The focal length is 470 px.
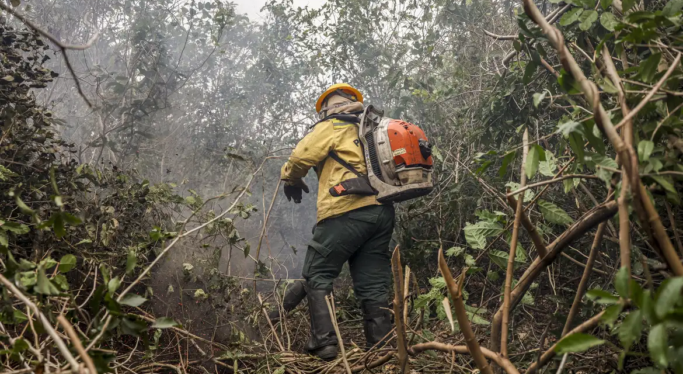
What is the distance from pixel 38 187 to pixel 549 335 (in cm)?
321

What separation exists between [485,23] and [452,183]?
2902 millimetres

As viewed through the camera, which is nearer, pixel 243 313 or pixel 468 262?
pixel 468 262

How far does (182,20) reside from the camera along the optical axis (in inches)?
336

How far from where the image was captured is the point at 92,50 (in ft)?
36.7

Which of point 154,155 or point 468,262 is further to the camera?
point 154,155

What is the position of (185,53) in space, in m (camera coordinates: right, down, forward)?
(-4.04, -3.45, 12.09)

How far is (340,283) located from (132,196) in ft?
8.77

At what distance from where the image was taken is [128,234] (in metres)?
3.19

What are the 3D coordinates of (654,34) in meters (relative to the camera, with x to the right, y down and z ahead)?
(0.72, -0.35, 1.07)

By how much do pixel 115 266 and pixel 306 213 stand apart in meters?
7.93

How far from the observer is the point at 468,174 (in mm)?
3824

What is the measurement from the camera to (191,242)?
4.03 m

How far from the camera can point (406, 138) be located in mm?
3395

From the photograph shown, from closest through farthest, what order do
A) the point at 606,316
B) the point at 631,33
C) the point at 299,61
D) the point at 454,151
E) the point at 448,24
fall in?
the point at 606,316 → the point at 631,33 → the point at 454,151 → the point at 448,24 → the point at 299,61

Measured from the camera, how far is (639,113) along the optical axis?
1.32 meters

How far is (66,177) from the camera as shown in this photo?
2988 millimetres

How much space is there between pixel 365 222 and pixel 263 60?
742cm

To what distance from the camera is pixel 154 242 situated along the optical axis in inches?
118

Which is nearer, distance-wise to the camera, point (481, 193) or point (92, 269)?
point (92, 269)

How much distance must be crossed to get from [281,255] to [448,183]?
6583mm

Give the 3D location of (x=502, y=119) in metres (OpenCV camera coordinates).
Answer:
(1.12, -0.47, 3.26)

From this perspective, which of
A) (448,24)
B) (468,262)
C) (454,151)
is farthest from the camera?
(448,24)
